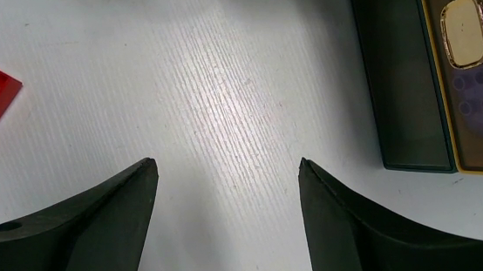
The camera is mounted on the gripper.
Exercise: find the lateral displacement from the fingertips to the drawer at (398, 90). (in cm)
right: 12.5

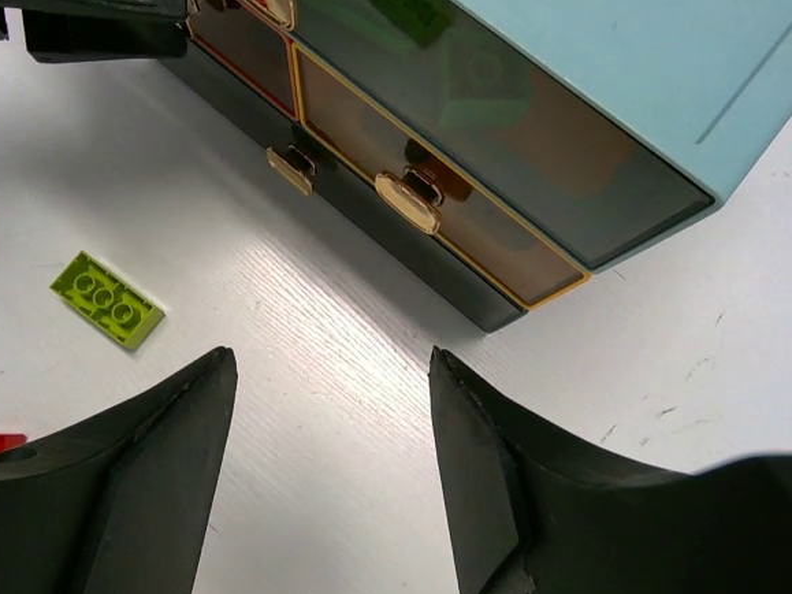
Exercise: find the lateral displacement from the fingertips to the dark green lego at (409, 6). (in cm)
right: 2.2

